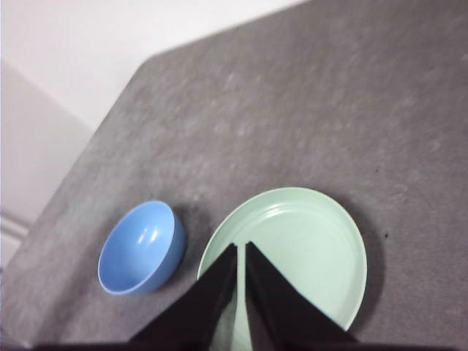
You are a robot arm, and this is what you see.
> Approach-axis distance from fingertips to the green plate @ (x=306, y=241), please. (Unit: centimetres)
about 22.1cm
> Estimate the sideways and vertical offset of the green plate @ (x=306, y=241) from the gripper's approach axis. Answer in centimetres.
right: 7.6cm and down: 13.7cm
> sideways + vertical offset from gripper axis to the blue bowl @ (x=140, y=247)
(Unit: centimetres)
left: 15.3cm and down: 21.6cm
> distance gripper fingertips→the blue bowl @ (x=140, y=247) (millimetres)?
about 421mm
